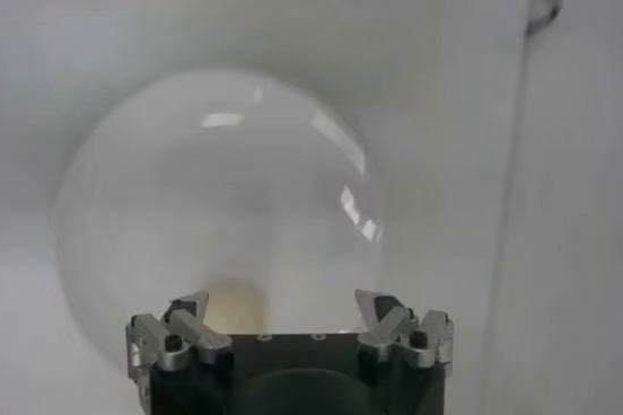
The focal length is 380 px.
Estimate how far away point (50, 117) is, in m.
0.322
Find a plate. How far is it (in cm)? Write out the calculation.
Pixel: (129, 227)
Endpoints: (59, 239), (374, 181)
Size in pixels = √((374 - 59)² + (239 - 181)²) = 320 px
Real size ≈ 30.6 cm
Distance from the camera = focal length × real size / size in pixels = 380 × 30.6 / 320 = 36.3 cm
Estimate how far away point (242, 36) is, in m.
0.360
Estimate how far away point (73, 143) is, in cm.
33.0
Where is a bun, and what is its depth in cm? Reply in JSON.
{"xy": [231, 306], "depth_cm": 36.8}
